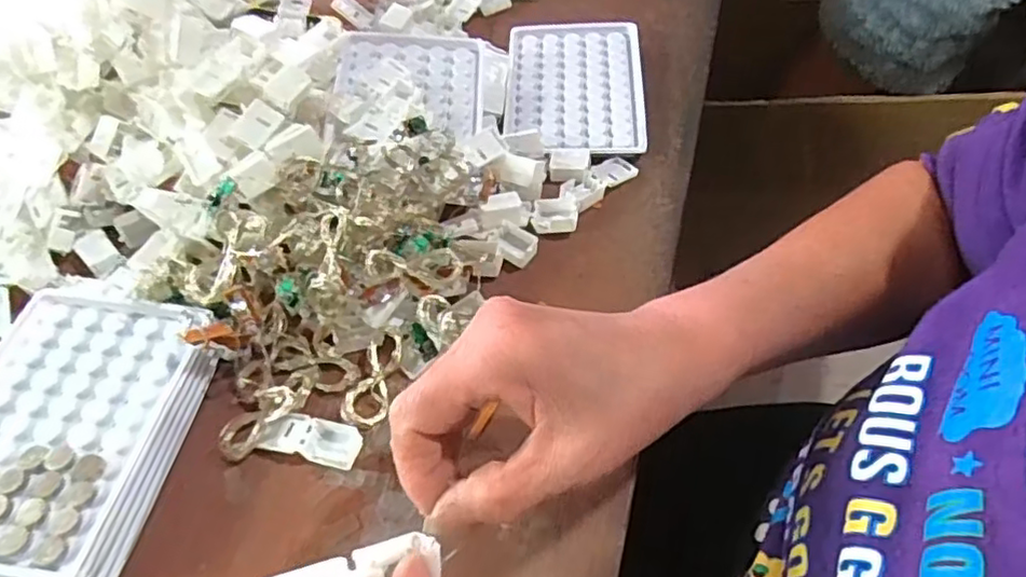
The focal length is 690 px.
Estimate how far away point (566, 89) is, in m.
0.47
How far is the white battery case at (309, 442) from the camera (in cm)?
33.2
